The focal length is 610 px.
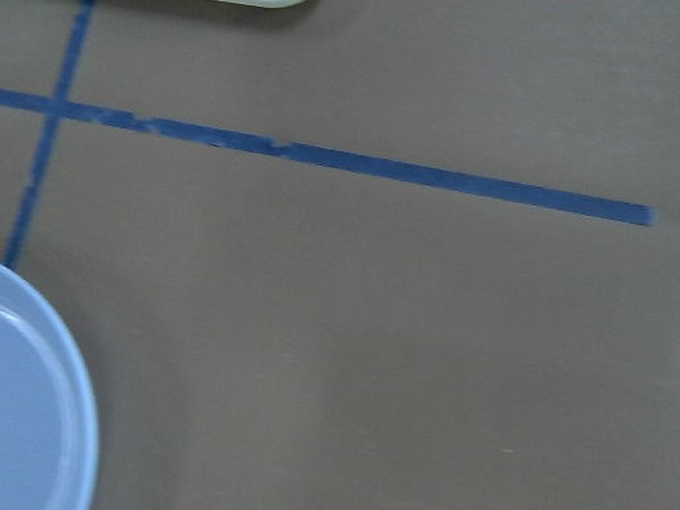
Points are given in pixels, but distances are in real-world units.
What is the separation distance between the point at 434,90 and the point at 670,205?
130 mm

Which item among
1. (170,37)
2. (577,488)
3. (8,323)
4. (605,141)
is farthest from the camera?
(170,37)

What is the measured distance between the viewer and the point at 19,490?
30.9 cm

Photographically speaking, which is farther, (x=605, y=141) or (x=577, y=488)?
(x=605, y=141)

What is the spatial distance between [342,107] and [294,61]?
39mm

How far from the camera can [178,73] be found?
1.138 ft

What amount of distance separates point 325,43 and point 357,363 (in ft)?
0.570

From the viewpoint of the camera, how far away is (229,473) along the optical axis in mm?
298

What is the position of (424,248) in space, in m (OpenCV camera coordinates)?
(0.043, -0.003, 0.307)

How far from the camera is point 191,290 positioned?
1.051ft

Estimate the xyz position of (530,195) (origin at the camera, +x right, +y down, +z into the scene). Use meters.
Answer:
(0.095, -0.030, 0.305)

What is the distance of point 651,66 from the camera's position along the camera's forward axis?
0.309 meters

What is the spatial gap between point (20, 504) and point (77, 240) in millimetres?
138

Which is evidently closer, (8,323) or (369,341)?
(369,341)

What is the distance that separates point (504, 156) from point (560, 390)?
0.118 meters

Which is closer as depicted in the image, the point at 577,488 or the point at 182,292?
the point at 577,488

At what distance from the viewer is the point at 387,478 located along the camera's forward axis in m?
0.287

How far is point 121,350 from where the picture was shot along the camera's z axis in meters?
0.319

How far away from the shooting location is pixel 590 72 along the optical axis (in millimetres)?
313

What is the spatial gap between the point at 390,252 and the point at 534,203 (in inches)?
2.97

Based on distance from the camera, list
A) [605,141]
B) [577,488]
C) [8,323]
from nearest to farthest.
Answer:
[577,488], [605,141], [8,323]

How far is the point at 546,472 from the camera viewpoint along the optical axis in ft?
0.911

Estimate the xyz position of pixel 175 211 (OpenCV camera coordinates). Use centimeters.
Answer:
(-8.8, -2.3, 33.1)
